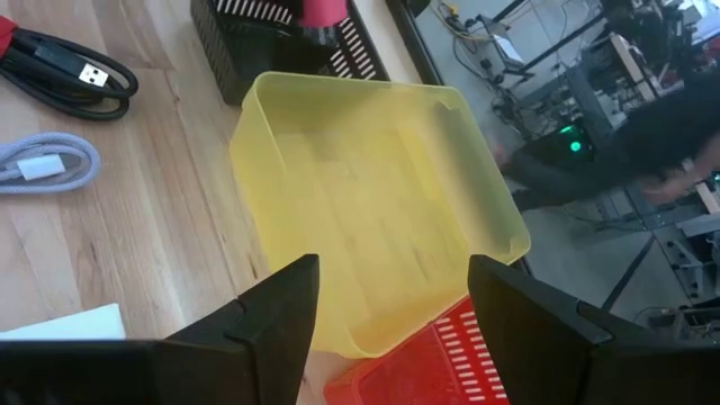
fingertips to the yellow bin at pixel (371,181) under 6 in?
no
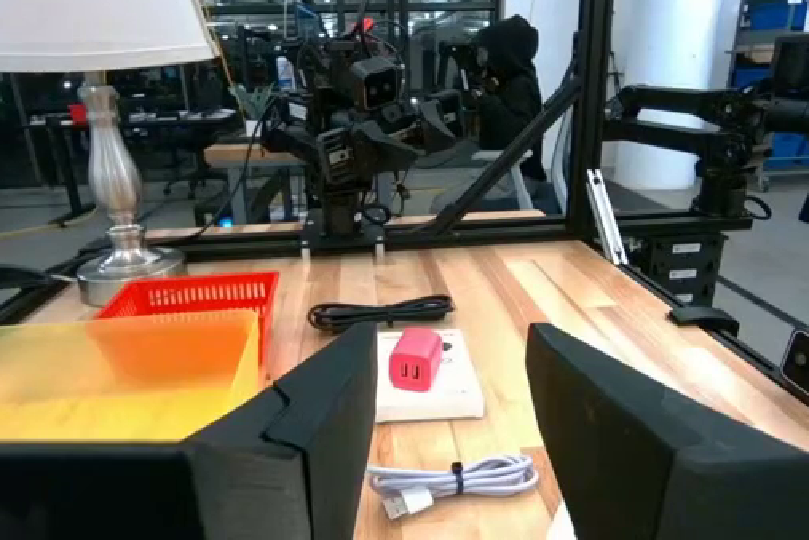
fingertips to the red USB charger block under 30 in?
yes
